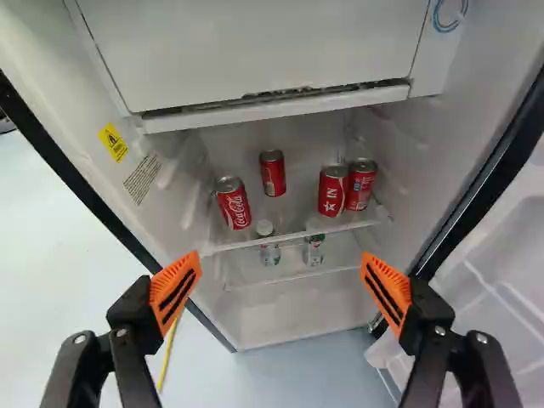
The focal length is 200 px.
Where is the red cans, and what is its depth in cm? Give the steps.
Position in the image: (275, 172)
Edge pixels: (270, 151), (276, 196)
Apparent size = √((276 − 270)² + (196 − 151)²) = 45 px
Physical size ≈ 10.7 cm
Distance from the camera = focal length × physical size ÷ apparent size = 200 × 10.7 ÷ 45 = 47.6 cm
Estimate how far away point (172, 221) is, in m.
0.306
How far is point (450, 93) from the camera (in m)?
0.250
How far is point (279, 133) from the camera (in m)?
0.549
